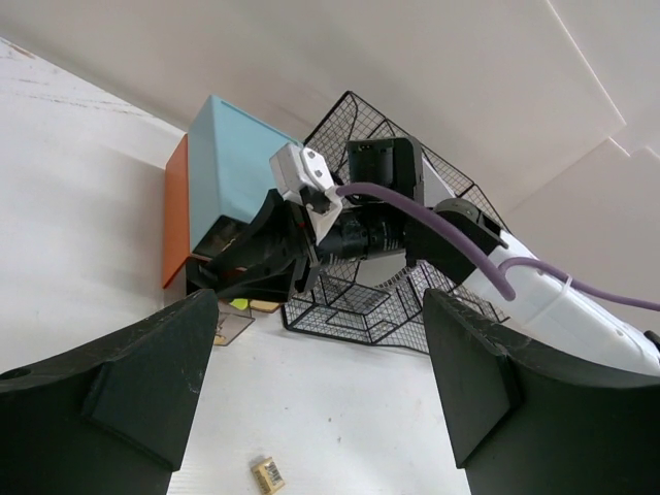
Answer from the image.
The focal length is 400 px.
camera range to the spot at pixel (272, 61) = 26.5 inches
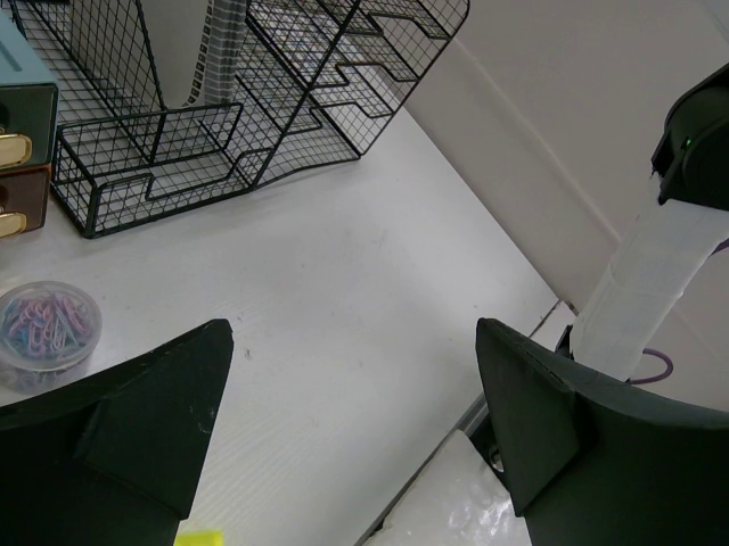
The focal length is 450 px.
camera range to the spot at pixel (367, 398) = 17.4 inches
